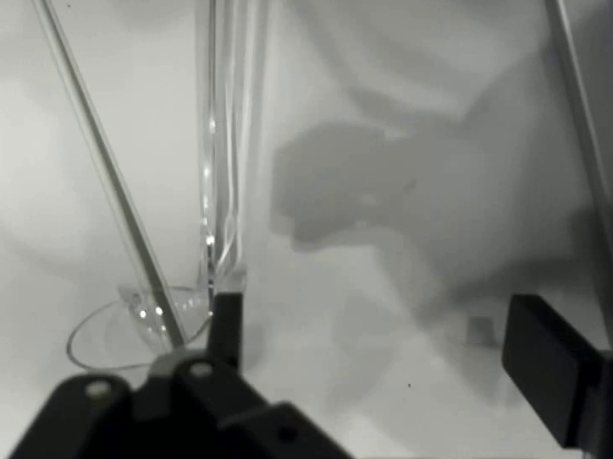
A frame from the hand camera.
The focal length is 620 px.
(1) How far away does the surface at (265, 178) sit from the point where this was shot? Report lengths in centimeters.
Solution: 21.8 cm
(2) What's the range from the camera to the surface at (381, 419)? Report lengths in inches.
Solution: 8.9 in
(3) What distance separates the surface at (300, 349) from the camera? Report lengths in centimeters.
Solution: 22.8 cm
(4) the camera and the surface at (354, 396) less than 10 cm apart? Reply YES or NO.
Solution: NO
